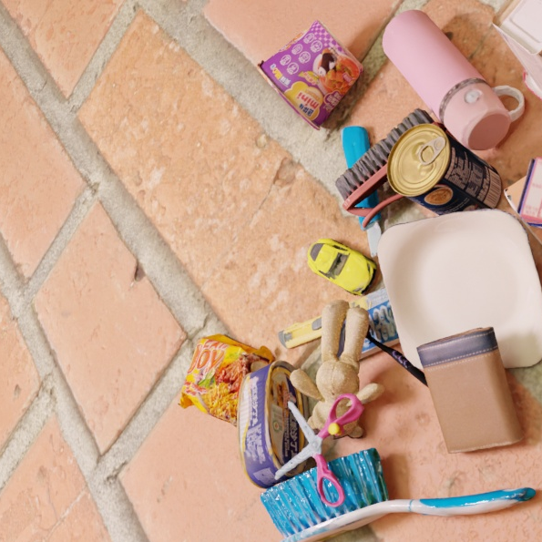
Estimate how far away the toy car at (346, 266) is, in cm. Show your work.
Edges: (310, 246), (373, 283)
Actual size ≈ 8.6 cm
Size in pixels = √((373 − 310)² + (283 − 246)²) = 73 px
Focal length ≈ 840 px
Depth = focal length × actual size ÷ size in pixels = 840 × 8.6 ÷ 73 = 99.0 cm
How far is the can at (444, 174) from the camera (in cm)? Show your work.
Edges: (402, 135), (494, 208)
Actual size ≈ 12.2 cm
Size in pixels = √((494 − 402)² + (208 − 135)²) = 117 px
Depth = focal length × actual size ÷ size in pixels = 840 × 12.2 ÷ 117 = 87.6 cm
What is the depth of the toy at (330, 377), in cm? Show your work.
Edges: (338, 300), (337, 437)
Actual size ≈ 14.9 cm
Size in pixels = √((338 − 337)² + (437 − 300)²) = 137 px
Depth = focal length × actual size ÷ size in pixels = 840 × 14.9 ÷ 137 = 91.4 cm
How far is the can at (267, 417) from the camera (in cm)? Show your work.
Edges: (269, 363), (273, 485)
Actual size ≈ 14.2 cm
Size in pixels = √((273 − 269)² + (485 − 363)²) = 122 px
Depth = focal length × actual size ÷ size in pixels = 840 × 14.2 ÷ 122 = 97.8 cm
